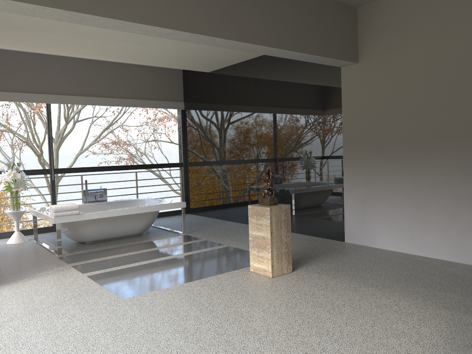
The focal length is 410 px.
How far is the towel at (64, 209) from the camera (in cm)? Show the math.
Edge pixels: (49, 211), (78, 208)
Physical size: about 39.3 cm
Size in pixels = sqrt((78 - 49)^2 + (211 - 208)^2) = 29 px
Depth = focal length * physical size / size in pixels = 410 * 39.3 / 29 = 555.6 cm
